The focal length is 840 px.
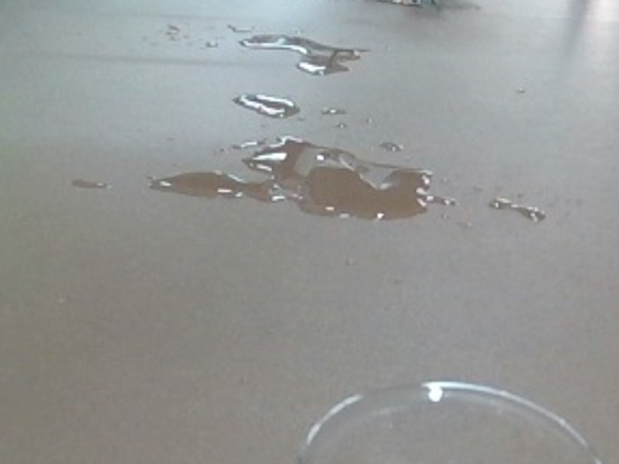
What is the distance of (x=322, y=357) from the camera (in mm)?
281

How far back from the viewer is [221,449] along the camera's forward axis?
0.234 meters

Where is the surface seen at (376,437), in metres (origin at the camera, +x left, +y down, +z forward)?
(-0.019, 0.060, 0.238)

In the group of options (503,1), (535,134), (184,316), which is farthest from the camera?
(503,1)

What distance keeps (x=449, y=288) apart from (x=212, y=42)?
0.506 metres

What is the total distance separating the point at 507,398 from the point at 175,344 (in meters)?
0.113

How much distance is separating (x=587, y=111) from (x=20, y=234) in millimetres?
401

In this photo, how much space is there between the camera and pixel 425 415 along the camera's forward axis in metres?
0.248

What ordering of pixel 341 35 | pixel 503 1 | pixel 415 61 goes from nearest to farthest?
1. pixel 415 61
2. pixel 341 35
3. pixel 503 1

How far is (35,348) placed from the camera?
285mm

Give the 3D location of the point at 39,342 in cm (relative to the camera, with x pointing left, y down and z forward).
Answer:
(9.0, 3.8, 28.9)

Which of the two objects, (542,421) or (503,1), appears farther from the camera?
(503,1)

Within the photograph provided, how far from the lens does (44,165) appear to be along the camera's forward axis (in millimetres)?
457

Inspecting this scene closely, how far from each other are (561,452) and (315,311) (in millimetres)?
111

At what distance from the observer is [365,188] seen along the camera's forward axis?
435mm

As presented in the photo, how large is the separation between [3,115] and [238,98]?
0.149 metres

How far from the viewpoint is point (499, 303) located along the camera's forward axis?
317 millimetres

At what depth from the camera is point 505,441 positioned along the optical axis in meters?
0.236

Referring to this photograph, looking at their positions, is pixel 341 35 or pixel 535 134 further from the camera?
pixel 341 35

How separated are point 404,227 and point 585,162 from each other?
6.16 inches

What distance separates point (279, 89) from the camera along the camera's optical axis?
625 millimetres

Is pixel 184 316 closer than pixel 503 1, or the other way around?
pixel 184 316

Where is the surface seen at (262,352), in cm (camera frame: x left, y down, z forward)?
(1.6, 4.1, 28.3)
